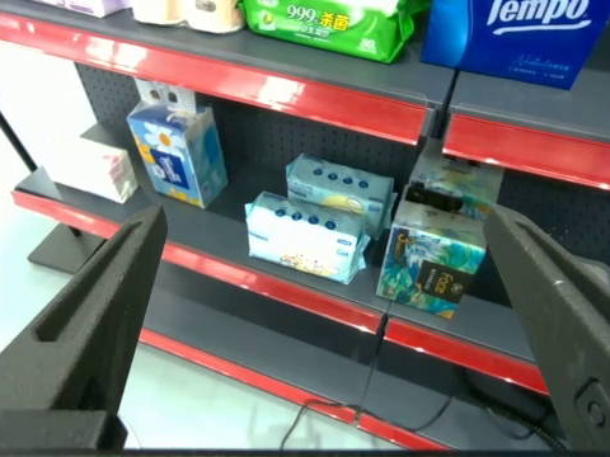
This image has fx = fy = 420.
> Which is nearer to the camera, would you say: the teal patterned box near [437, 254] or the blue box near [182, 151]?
The teal patterned box
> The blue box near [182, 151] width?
Approximately 0.156 m
